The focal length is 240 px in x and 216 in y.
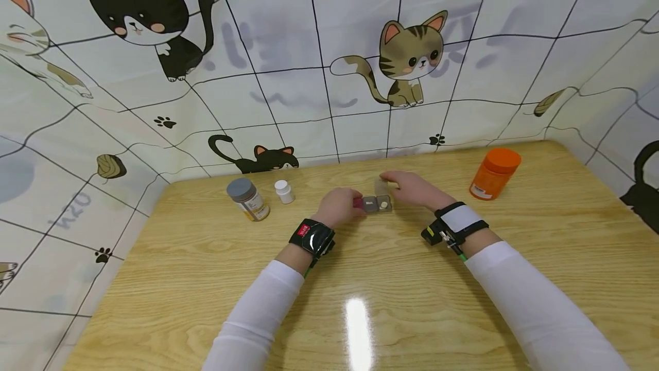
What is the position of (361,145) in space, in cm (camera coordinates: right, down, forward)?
(8.5, -10.8, 57.6)

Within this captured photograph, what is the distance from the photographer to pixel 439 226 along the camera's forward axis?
38.3 cm

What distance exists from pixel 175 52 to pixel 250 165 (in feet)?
1.041

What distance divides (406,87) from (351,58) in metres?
0.124

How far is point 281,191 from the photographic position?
1.750 ft

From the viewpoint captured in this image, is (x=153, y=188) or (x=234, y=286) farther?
(x=153, y=188)

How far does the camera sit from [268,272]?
1.152ft

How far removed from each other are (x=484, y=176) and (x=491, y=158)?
0.037 meters

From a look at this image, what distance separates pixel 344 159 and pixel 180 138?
0.369 metres

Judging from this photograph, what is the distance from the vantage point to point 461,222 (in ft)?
1.129

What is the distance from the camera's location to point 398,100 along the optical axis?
1.557ft

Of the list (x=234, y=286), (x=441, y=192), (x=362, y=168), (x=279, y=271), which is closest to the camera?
(x=279, y=271)

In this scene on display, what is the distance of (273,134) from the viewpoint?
0.545 meters

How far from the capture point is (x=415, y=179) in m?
0.423

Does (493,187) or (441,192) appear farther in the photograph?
(493,187)

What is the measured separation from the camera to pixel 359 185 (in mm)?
567

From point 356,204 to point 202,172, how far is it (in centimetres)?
44.0

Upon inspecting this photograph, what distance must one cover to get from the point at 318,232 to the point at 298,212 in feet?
0.534

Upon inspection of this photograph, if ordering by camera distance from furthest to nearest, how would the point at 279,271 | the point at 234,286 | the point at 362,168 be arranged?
the point at 362,168 → the point at 234,286 → the point at 279,271

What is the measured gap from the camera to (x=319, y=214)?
0.426 meters

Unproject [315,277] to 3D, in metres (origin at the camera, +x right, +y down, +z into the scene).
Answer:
(-0.019, 0.181, 0.438)

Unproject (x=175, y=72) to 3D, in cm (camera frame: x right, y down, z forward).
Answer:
(-23.4, -19.7, 38.0)
